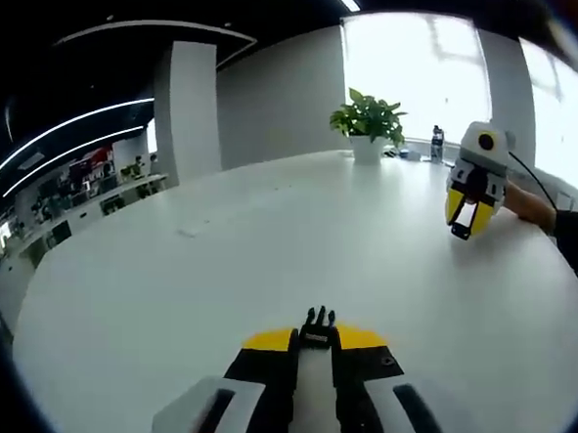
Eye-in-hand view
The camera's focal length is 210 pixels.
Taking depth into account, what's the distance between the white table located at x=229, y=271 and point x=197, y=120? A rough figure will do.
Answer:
The distance is about 2.7 m.
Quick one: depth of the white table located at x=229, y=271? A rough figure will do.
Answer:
It's about 0.2 m away.
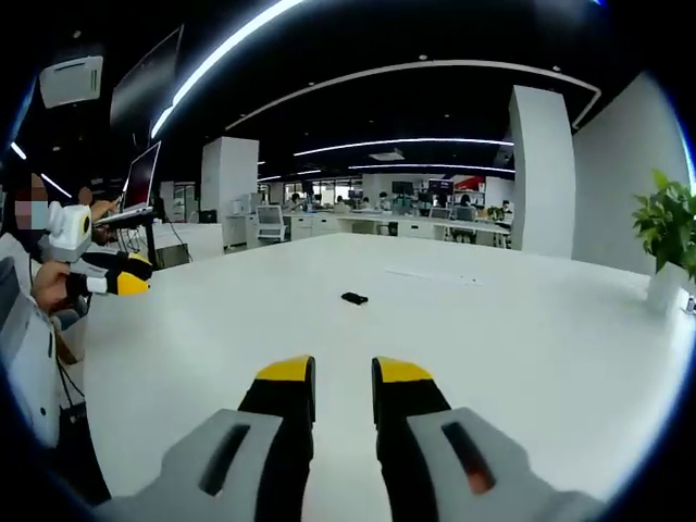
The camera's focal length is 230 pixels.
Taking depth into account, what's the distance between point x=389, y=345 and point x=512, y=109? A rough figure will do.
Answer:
The distance is about 3.3 m.
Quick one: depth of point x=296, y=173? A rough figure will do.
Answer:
It's about 5.1 m away.
